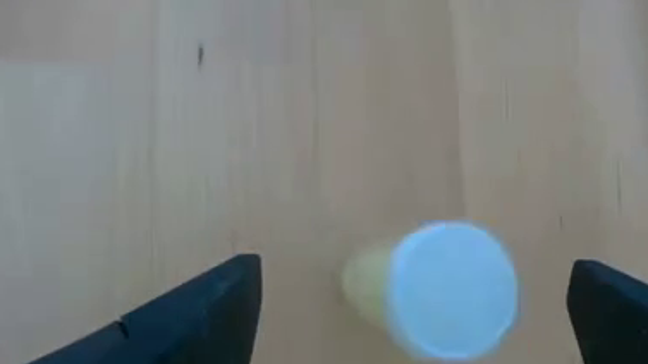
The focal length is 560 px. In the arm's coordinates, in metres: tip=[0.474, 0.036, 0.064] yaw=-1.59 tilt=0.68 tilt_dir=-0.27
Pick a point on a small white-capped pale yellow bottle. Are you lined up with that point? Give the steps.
Small white-capped pale yellow bottle: at (440, 291)
Where the gripper would land, going straight down: (418, 282)
Error right in the image ≈ 0.004 m
Error up in the image ≈ -0.002 m
Image right, in the arm's axes = (cos(yaw), sin(yaw)) = (cos(-1.59), sin(-1.59)) = (-0.019, -1.000)
Image up, in the arm's axes = (-sin(yaw), cos(yaw)) = (1.000, -0.019)
Move = error right · image right + error up · image up = 0.004 · (-0.019, -1.000) + (-0.002) · (1.000, -0.019) = (-0.002, -0.004) m
Target = tip + move = (0.474, 0.036) + (-0.002, -0.004) = (0.472, 0.032) m
Length of the move = √((-0.002)² + (-0.004)²) = 0.004 m
Lined up (within 0.02 m)? 0.004 < 0.02, so yes
